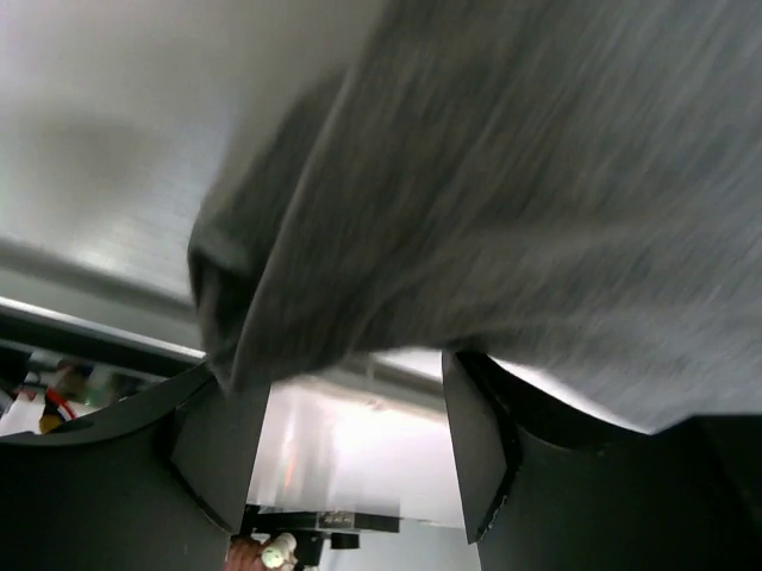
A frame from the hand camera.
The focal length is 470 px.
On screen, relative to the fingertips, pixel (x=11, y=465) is lower.
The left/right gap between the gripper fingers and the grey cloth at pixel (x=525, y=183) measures 0.031 metres to the right.
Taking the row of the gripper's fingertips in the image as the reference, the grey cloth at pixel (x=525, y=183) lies above it.
